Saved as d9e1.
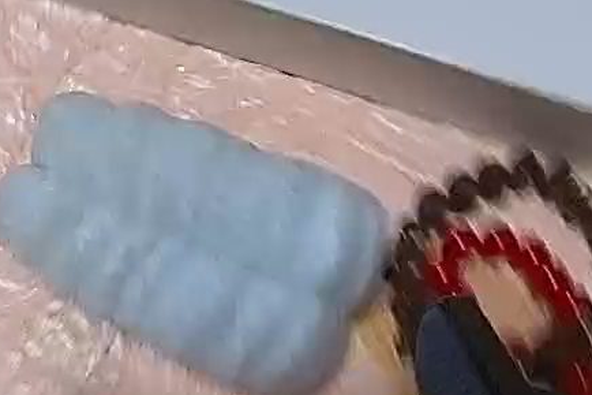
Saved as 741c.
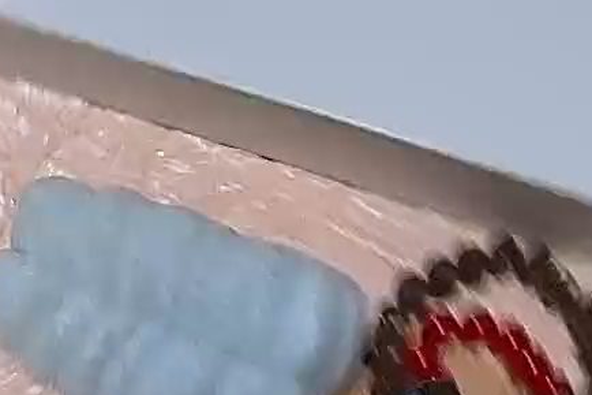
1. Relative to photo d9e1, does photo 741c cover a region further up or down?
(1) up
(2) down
1
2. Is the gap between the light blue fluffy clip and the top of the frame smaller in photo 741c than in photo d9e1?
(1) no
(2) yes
1
